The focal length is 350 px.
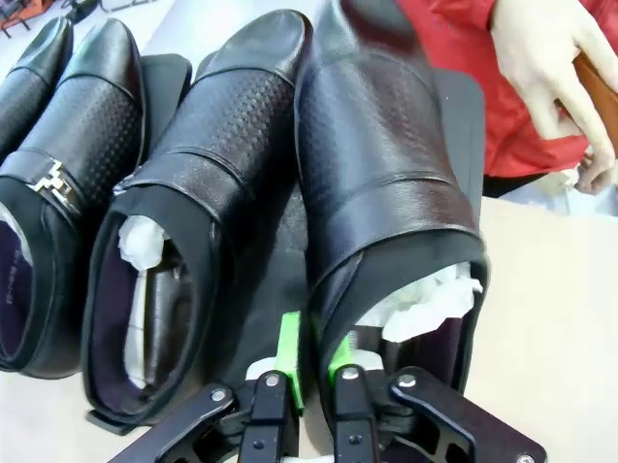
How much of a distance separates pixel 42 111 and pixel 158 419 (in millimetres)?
261

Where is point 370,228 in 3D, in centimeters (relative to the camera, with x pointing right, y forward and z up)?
(1.9, 11.0, 0.1)

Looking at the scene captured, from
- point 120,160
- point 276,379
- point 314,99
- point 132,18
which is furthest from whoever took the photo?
point 132,18

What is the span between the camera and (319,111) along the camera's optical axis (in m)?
0.150

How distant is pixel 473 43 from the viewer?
0.941ft

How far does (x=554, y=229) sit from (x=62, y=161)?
43.1 centimetres

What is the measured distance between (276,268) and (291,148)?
79 mm

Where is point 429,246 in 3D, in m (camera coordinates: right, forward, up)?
(0.037, 0.103, -0.004)

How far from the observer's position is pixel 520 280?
0.295m

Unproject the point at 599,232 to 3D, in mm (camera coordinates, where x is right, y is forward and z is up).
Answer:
(331, 304, 0)

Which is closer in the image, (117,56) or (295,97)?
(295,97)

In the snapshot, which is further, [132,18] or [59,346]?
[132,18]

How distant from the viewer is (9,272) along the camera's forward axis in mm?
185

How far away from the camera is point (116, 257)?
0.573ft

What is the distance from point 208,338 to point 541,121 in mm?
272

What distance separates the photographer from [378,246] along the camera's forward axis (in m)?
0.107

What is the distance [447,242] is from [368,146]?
4.8cm

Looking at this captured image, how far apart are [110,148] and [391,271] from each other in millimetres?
196

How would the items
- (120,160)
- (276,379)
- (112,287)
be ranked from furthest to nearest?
(120,160) > (112,287) > (276,379)

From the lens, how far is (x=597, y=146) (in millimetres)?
191

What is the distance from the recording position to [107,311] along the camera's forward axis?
174 mm

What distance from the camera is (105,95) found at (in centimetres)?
20.3

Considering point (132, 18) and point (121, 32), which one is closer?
point (121, 32)
